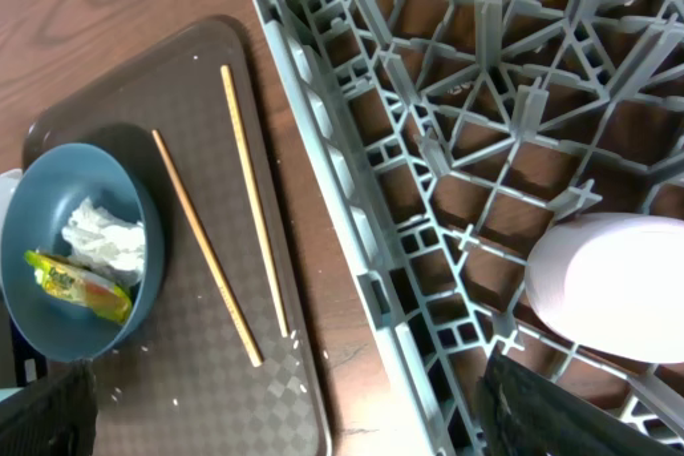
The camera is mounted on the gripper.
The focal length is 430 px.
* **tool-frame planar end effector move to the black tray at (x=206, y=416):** 7 cm to the left, 22 cm down
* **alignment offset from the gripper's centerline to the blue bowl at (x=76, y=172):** 20 cm to the left, 5 cm down
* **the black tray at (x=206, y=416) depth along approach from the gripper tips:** 20 cm
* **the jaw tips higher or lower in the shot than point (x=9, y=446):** higher
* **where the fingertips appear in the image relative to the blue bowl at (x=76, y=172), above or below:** below
